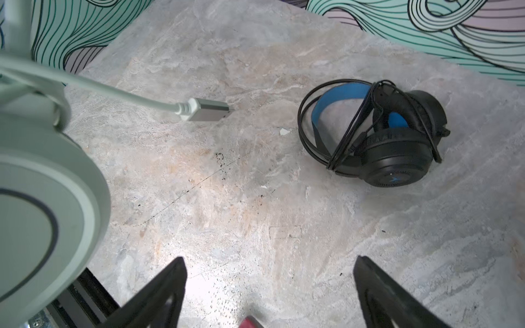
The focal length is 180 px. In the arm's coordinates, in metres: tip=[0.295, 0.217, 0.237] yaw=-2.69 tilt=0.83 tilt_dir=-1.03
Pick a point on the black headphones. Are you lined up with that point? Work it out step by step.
Black headphones: at (383, 135)
Spot straight below the gripper: (280, 244)
Gap right in the picture ≈ 0.149 m
Gap up in the picture ≈ 0.136 m
Picture right, in the arm's axes = (cos(yaw), sin(yaw)) = (cos(-2.69), sin(-2.69)) = (-0.900, -0.436)
Picture up, in the arm's axes = (-sin(yaw), cos(yaw)) = (0.436, -0.900)
Move = gap right · picture right + gap up · picture up = 0.149 · (-0.900, -0.436) + 0.136 · (0.436, -0.900) = (-0.075, -0.187) m
Goal = tip + move = (0.295, 0.217) + (-0.075, -0.187) = (0.220, 0.030) m
Distance to move = √((-0.075)² + (-0.187)²) = 0.201 m
Lined up (within 0.02 m)? 0.201 ≥ 0.02, so no
